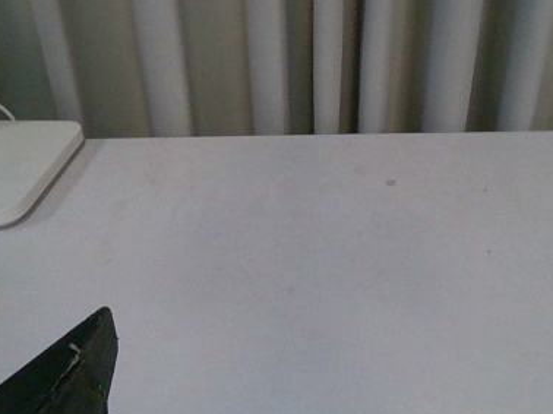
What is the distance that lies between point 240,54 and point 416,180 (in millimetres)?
226

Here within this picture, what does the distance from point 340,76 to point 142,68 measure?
20.2 centimetres

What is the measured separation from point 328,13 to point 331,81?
0.218ft

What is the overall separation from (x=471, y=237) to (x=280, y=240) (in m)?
0.141

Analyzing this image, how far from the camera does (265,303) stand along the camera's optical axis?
0.370m

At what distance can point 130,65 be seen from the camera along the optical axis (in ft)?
1.997

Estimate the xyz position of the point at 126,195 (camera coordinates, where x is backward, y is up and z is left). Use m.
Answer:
(-0.499, 0.010, 0.127)

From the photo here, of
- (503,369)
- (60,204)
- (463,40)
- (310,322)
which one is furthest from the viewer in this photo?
(463,40)

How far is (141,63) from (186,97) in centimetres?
5.7

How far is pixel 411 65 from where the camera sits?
587 mm

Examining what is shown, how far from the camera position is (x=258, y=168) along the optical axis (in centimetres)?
53.6

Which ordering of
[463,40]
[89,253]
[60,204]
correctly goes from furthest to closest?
[463,40] > [60,204] > [89,253]

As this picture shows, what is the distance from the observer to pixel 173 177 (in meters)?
0.526

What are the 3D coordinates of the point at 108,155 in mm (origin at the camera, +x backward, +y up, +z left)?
(-571, 50, 163)

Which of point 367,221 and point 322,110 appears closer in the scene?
point 367,221

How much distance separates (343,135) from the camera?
1.951 ft

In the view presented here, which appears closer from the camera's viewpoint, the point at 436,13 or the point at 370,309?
the point at 370,309

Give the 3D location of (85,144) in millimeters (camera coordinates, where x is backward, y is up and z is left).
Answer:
(-595, 64, 193)

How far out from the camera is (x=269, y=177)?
20.49 inches

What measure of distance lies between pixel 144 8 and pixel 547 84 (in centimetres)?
40.3

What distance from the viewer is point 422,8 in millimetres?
553

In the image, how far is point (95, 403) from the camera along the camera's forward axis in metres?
0.092

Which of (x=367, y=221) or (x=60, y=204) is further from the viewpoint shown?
(x=60, y=204)
